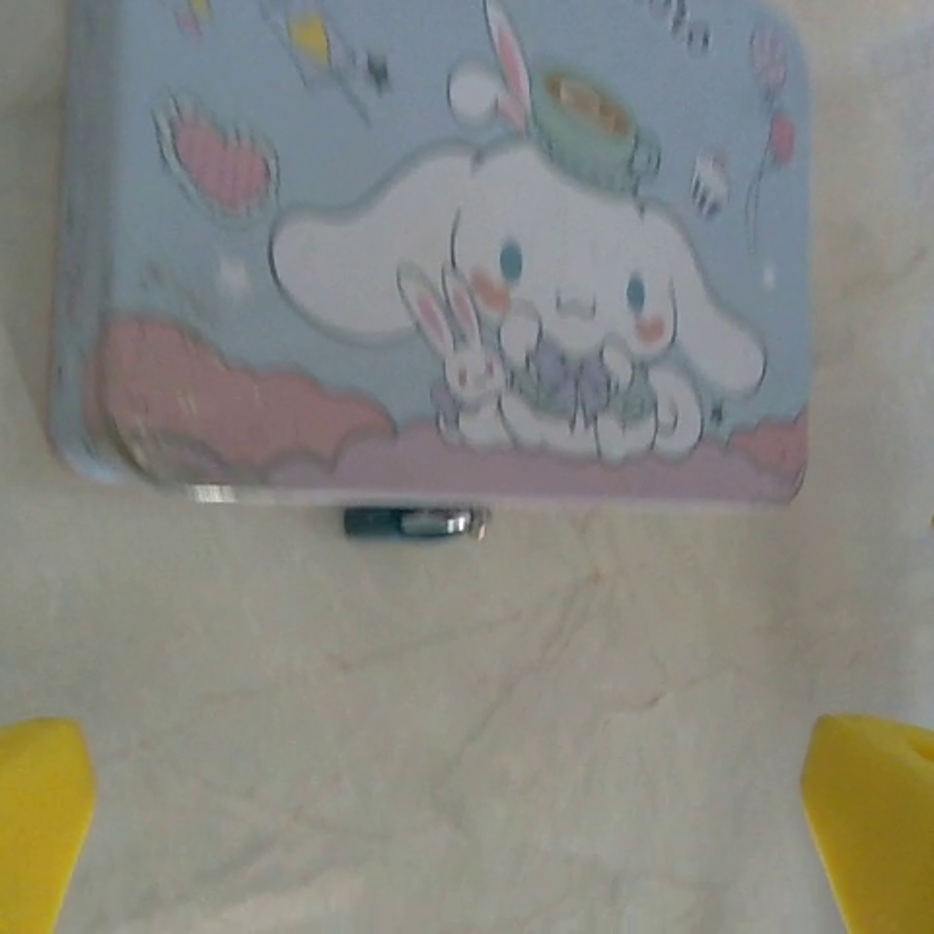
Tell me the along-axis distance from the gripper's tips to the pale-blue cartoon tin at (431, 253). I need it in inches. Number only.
2.8

